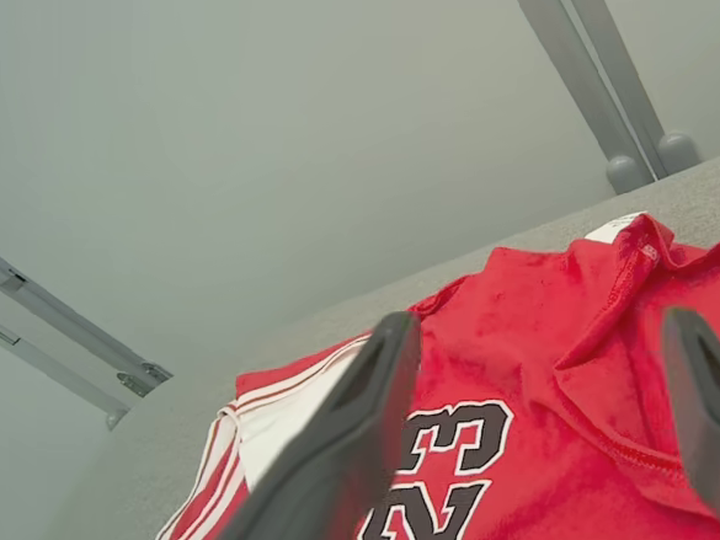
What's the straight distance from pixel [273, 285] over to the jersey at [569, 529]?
As the crow flies, pixel [273, 285] to the jersey at [569, 529] is 812 mm.
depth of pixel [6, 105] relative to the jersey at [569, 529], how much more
The offset in depth of pixel [6, 105] relative to the jersey at [569, 529] is 686 mm.
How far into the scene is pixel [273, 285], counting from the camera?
The range from the camera to pixel [273, 285] is 1020 mm.
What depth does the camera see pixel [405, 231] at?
The depth of pixel [405, 231] is 857 mm.
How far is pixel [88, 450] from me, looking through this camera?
Looking through the camera, pixel [88, 450] is about 1109 mm away.
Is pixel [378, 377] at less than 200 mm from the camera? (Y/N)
Y
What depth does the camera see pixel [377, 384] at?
The camera depth at pixel [377, 384] is 94 mm.
